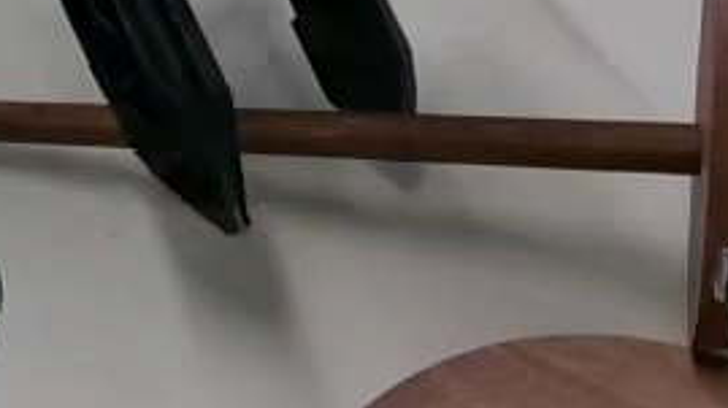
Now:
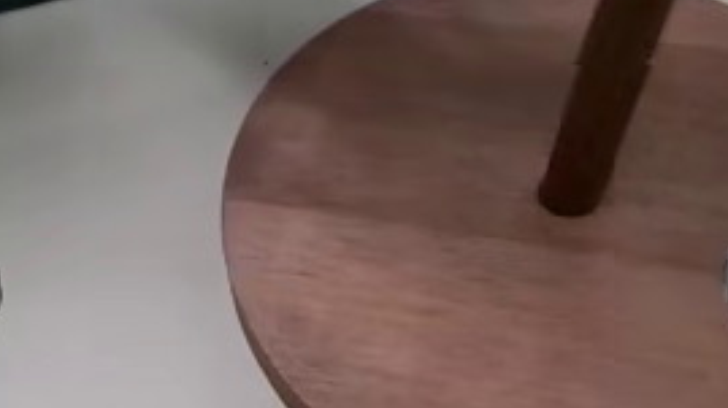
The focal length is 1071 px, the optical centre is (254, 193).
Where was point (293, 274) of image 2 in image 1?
out of view
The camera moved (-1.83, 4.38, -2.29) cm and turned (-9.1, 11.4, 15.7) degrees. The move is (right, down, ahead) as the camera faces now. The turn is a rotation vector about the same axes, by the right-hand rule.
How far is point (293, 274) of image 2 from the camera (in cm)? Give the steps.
Match in image 1: out of view, so can't triangulate
Depth by eye ≈ 21.9 cm
